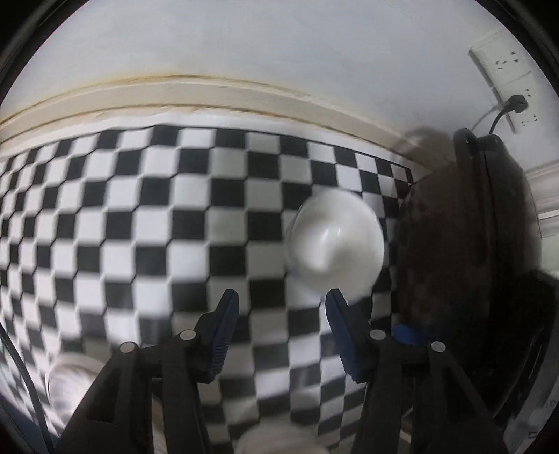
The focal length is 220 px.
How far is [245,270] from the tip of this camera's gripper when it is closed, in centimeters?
10.0

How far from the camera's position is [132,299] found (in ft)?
0.59

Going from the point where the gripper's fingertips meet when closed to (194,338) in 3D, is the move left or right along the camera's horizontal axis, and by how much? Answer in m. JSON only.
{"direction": "left", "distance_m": 0.035}

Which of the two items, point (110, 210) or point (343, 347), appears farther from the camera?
point (110, 210)

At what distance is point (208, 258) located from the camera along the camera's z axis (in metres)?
0.21

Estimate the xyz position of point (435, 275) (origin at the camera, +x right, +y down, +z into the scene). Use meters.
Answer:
(0.188, 0.045, 0.206)

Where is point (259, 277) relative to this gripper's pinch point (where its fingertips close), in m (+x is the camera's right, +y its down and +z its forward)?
(-0.022, 0.008, 0.097)

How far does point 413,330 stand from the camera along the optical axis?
0.25 metres

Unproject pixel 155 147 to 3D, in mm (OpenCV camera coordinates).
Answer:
(-145, -105, 204)

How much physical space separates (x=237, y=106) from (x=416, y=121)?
0.29 metres

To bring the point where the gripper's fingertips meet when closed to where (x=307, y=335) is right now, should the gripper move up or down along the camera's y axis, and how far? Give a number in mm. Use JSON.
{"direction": "down", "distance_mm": 81}

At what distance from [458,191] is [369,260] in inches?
5.22

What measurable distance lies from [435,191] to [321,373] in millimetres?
276

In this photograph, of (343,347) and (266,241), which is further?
(266,241)

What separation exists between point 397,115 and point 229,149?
0.27 meters

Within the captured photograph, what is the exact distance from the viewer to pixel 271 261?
234 mm

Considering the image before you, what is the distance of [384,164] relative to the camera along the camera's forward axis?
315mm

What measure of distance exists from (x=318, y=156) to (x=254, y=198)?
0.358ft

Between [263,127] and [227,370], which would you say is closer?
[227,370]

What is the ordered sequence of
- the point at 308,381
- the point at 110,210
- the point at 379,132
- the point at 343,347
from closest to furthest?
the point at 343,347, the point at 110,210, the point at 308,381, the point at 379,132

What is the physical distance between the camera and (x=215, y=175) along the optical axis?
0.736 ft

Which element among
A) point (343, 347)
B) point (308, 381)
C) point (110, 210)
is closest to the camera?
point (343, 347)

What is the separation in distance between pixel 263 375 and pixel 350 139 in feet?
1.15

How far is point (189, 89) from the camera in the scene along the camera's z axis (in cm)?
20.8

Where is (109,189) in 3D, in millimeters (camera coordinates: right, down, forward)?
(-193, -55, 182)

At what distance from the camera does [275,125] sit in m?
0.26

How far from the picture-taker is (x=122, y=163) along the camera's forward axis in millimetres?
189
